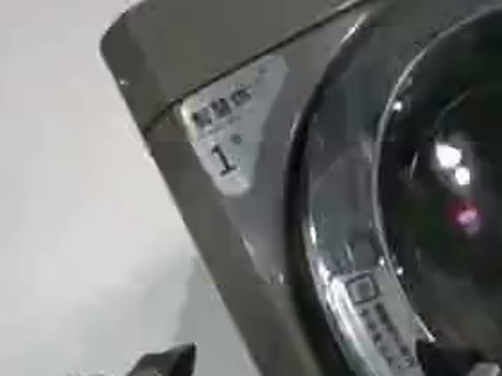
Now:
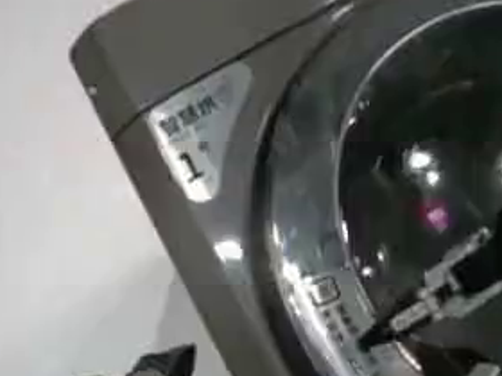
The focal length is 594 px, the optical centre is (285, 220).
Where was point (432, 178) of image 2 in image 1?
[463, 179]
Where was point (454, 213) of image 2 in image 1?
[486, 215]
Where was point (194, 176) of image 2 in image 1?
[226, 170]
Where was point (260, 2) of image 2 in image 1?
out of view
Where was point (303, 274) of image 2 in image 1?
[334, 273]
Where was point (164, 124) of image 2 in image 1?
[195, 116]
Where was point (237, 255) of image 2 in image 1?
[269, 252]
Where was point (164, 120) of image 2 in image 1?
[195, 112]
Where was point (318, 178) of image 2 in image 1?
[355, 173]
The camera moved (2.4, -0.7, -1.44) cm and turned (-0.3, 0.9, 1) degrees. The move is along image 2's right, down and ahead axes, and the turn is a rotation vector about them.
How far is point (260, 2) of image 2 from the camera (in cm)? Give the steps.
In image 1: out of view, so can't triangulate
Depth by eye ≈ 69.3 cm
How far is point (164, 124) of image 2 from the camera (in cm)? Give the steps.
In image 1: (195, 116)
Lens distortion: small
Without the rotation = (195, 116) rotated by (0.3, -0.9, -1) degrees = (184, 114)
Shift in x = 184 - 164 = 20 px
Pixels from centre = 184 - 285 = -101 px
Depth = (focal length * move right - pixels from centre * move ahead) / shift = (594 * 2.4 - (-101) * (-1.44)) / 20 = (1425.6 - 145.44) / 20 = 1280.16 / 20 = 64.0 cm
